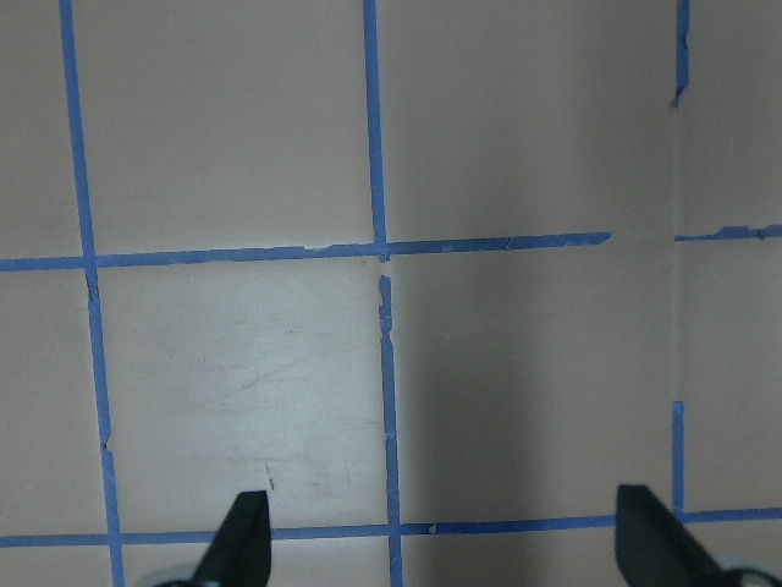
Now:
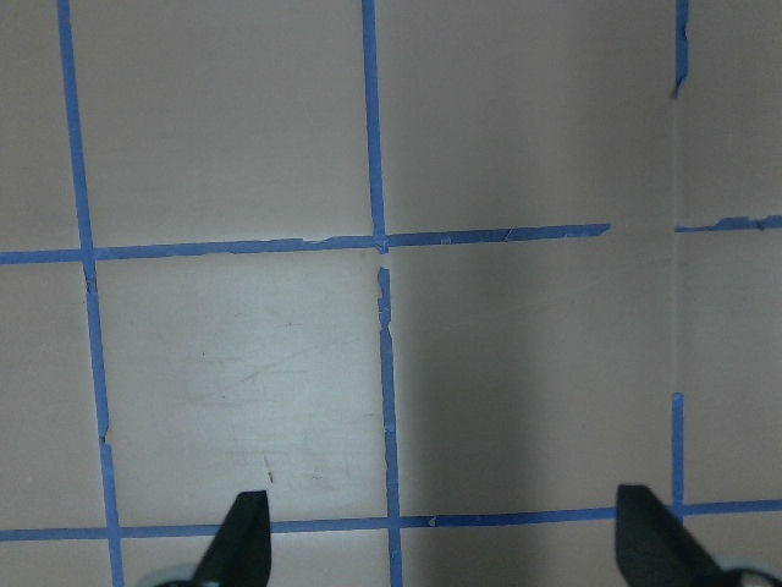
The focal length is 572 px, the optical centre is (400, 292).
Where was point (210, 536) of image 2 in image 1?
[211, 539]
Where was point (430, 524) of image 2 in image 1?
[431, 531]
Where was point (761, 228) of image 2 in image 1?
[761, 237]
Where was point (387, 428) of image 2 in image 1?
[388, 436]
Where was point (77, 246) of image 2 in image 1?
[79, 253]
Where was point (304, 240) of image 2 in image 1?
[306, 248]
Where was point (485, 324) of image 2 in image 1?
[486, 332]
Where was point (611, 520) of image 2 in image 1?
[612, 527]
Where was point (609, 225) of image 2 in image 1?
[609, 234]
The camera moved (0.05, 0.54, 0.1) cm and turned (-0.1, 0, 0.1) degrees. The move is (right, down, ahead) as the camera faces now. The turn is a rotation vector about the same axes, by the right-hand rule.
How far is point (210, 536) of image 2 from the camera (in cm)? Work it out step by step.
Same point in image 1: (211, 539)
Lens distortion: small
With the camera's turn undone = (211, 539) rotated by (0.1, 0, -0.1) degrees = (212, 538)
Shift in x = 212 − 210 = 2 px, too small to triangulate
Depth by eye ≈ 48.2 cm
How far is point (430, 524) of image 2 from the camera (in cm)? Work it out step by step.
Same point in image 1: (431, 531)
Lens distortion: small
With the camera's turn undone = (431, 531) rotated by (0.1, 0, -0.1) degrees = (431, 530)
Shift in y = 530 − 524 = 6 px, too small to triangulate
Depth by eye ≈ 48.1 cm
